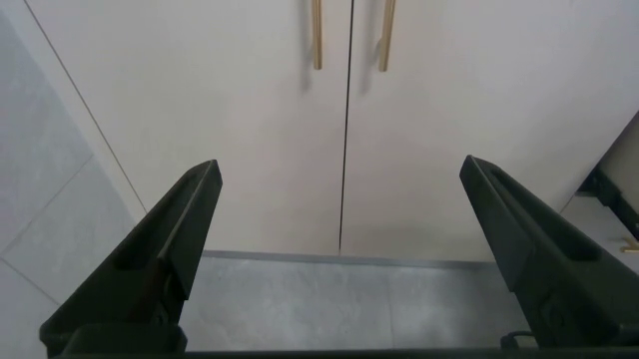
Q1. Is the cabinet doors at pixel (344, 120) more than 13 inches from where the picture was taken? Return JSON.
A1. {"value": true}

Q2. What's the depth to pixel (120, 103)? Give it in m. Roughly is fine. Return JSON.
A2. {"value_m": 0.47}

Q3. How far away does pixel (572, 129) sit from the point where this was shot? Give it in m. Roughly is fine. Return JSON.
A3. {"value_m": 0.47}

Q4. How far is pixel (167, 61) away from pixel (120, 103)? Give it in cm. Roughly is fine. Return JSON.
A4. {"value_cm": 11}

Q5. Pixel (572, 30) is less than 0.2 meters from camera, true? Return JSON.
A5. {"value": false}

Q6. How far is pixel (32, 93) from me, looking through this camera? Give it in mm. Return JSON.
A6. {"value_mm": 432}

